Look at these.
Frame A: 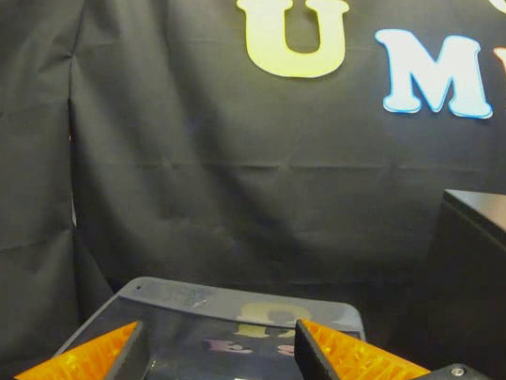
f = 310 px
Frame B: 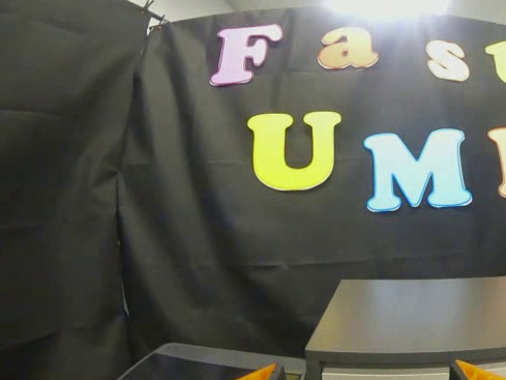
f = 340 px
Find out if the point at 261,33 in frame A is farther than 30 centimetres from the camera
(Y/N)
Y
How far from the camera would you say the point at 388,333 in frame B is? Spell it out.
thirty centimetres
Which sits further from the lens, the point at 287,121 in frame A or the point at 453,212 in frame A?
the point at 287,121 in frame A
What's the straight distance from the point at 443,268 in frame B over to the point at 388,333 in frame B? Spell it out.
eighty centimetres
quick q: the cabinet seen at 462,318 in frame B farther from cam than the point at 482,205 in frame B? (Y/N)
N
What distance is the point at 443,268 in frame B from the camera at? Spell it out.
ninety-three centimetres
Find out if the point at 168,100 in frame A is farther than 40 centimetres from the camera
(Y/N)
Y
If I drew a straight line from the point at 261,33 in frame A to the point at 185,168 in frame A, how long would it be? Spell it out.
forty-nine centimetres
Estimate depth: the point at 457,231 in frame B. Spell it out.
ninety-three centimetres
